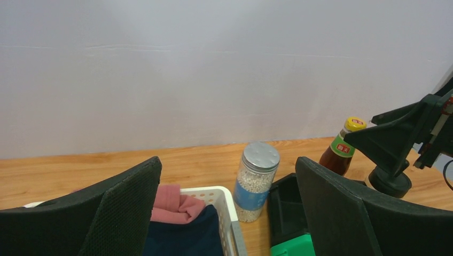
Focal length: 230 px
Q: how far away is the jar lid at (x=260, y=154) from the sauce bottle at (x=335, y=159)
[centimetres] Round it. Just the number.
A: 16
Q: Determine whether the jar lid at (x=260, y=154) is wider than 10 cm. Yes or no?
A: No.
Q: Which is nearest the camera out of the sauce bottle at (x=335, y=159) and the jar lid at (x=260, y=154)?
A: jar lid
